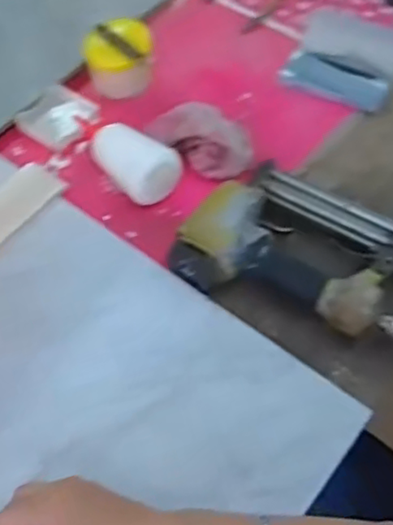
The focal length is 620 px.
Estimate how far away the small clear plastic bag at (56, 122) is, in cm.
77.5
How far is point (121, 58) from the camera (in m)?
0.73
